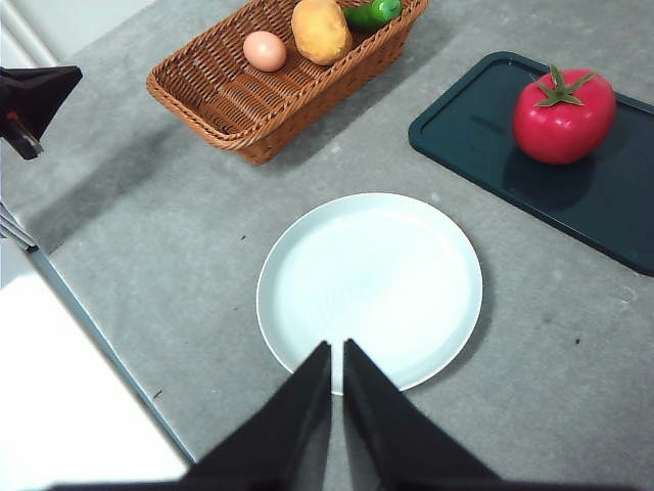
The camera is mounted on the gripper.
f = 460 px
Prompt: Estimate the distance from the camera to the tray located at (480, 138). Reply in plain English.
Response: From where the picture was taken, the tray located at (480, 138) is about 45.5 centimeters away.

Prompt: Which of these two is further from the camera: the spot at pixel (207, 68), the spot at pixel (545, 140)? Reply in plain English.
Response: Between the spot at pixel (207, 68) and the spot at pixel (545, 140), the greater distance from the camera belongs to the spot at pixel (207, 68).

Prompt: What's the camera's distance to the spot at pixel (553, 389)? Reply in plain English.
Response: The camera's distance to the spot at pixel (553, 389) comes out to 32.4 centimeters.

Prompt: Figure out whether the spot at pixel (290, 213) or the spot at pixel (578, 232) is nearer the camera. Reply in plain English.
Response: Of the spot at pixel (578, 232) and the spot at pixel (290, 213), the one in front from the camera's view is the spot at pixel (578, 232).

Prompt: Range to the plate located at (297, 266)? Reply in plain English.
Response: The plate located at (297, 266) lies at roughly 41.7 centimeters from the camera.

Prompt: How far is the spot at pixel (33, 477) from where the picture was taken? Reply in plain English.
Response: The distance from the camera to the spot at pixel (33, 477) is 36.8 centimeters.

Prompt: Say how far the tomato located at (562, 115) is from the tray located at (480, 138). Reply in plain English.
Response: Measured point to point, the tomato located at (562, 115) and the tray located at (480, 138) are 9.1 centimeters apart.

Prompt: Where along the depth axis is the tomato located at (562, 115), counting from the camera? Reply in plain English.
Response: The photo places the tomato located at (562, 115) at a depth of 37.3 centimeters.

